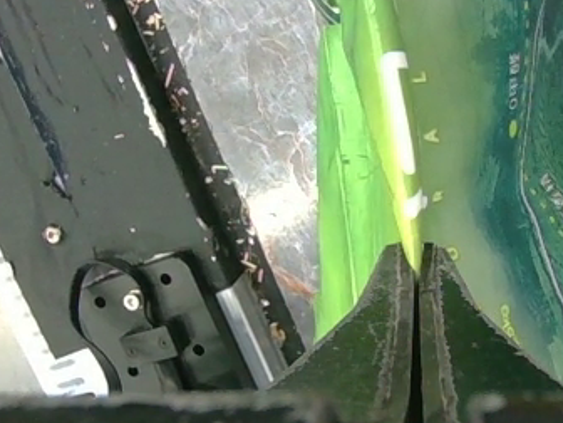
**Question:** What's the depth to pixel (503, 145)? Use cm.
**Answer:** About 18cm

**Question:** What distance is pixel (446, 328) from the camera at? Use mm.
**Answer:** About 98mm

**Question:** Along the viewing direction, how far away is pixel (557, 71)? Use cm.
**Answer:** About 19cm

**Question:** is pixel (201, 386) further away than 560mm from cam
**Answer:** No

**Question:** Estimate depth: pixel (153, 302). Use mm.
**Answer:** About 393mm

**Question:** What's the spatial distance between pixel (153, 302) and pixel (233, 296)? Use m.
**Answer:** About 0.04m

